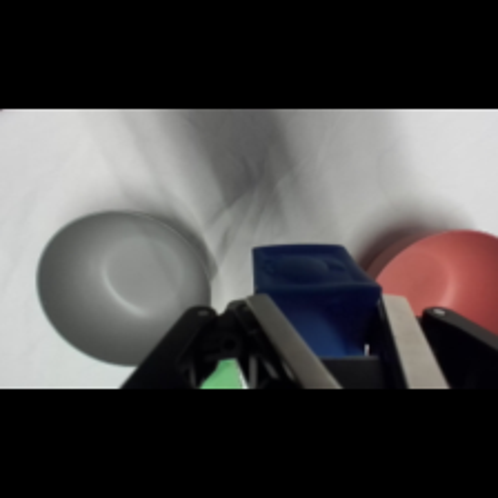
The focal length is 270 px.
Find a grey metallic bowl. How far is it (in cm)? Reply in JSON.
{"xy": [112, 285], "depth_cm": 33.6}
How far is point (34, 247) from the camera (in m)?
0.32
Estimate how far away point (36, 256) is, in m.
0.33
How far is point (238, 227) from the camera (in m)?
0.32
